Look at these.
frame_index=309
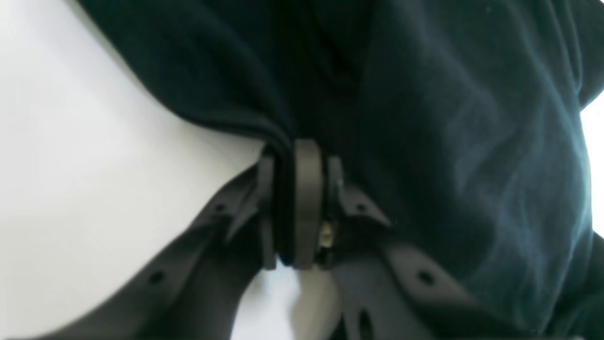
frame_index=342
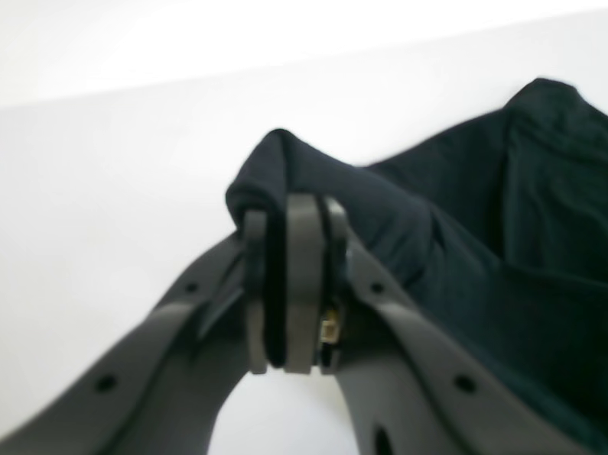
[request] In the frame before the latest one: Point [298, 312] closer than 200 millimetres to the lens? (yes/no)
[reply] Yes.
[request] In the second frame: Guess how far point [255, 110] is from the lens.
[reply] It's 458 millimetres away.
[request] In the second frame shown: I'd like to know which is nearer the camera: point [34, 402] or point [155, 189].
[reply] That would be point [34, 402].
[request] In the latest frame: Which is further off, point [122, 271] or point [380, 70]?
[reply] I'd go with point [380, 70].
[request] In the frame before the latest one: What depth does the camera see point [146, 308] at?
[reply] 52 millimetres or so.
